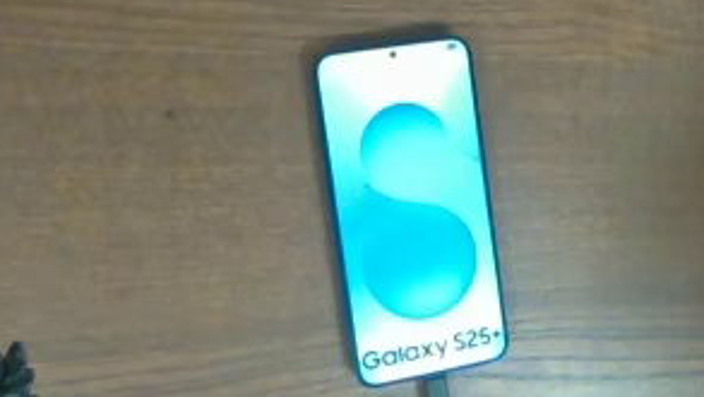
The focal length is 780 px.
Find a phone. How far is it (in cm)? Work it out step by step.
Location: (392, 87)
Edge pixels: (390, 44), (434, 373)
Size in the image = sqrt((434 - 390)^2 + (373 - 44)^2) = 332 px
Actual size ≈ 15.7 cm
Distance = focal length * actual size / size in the image = 780 * 15.7 / 332 = 36.9 cm
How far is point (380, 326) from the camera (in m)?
0.365
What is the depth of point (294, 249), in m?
0.363
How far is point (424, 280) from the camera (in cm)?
36.9
